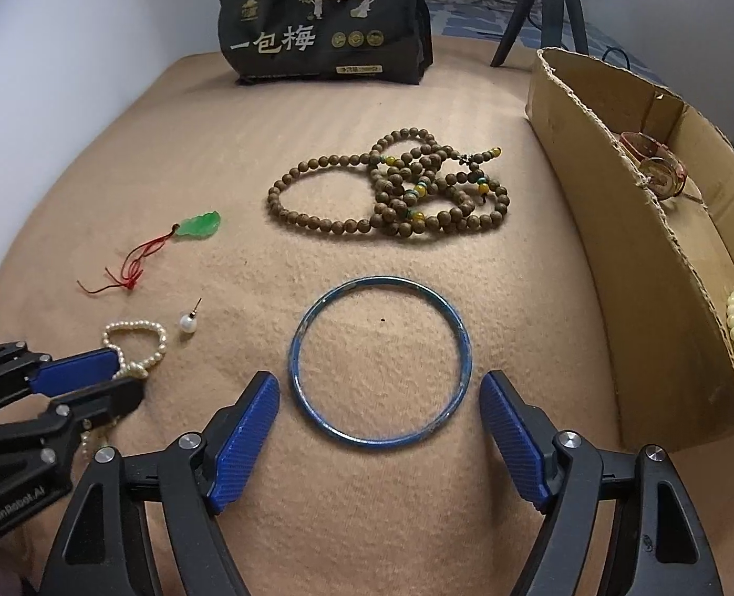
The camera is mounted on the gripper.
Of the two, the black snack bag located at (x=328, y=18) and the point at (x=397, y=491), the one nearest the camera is the point at (x=397, y=491).
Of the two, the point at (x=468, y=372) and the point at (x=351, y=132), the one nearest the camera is the point at (x=468, y=372).
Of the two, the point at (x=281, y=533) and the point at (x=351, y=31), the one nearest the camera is the point at (x=281, y=533).
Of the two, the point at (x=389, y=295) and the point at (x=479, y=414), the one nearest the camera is the point at (x=479, y=414).
